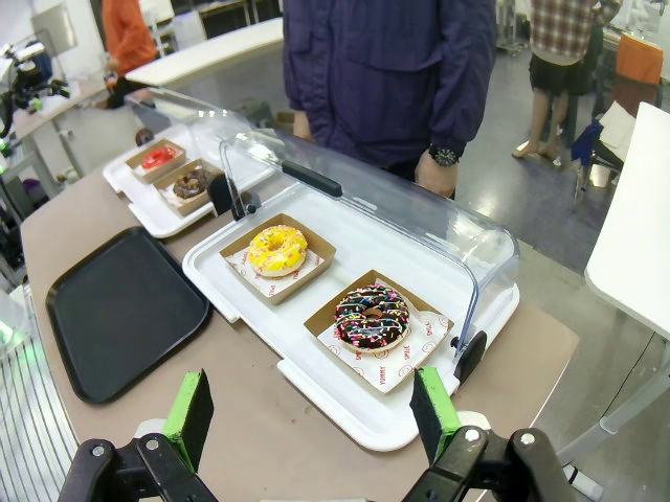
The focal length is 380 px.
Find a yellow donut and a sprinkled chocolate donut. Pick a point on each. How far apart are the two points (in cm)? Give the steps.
Yellow donut: at (277, 251), depth ≈ 56.4 cm
Sprinkled chocolate donut: at (373, 314), depth ≈ 46.1 cm
Difference in the image plane ≈ 15.5 cm
Depth difference = 56.4 − 46.1 = 10.3 cm
Total distance = √(difference in the image plane² + depth difference²) = √(15.5² + 10.3²) = 18.6 cm
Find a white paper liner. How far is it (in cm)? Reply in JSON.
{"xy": [384, 368], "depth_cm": 43.2}
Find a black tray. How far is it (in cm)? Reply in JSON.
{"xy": [124, 305], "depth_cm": 56.6}
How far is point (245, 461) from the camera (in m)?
0.381
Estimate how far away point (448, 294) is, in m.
0.513
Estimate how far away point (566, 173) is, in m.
2.219
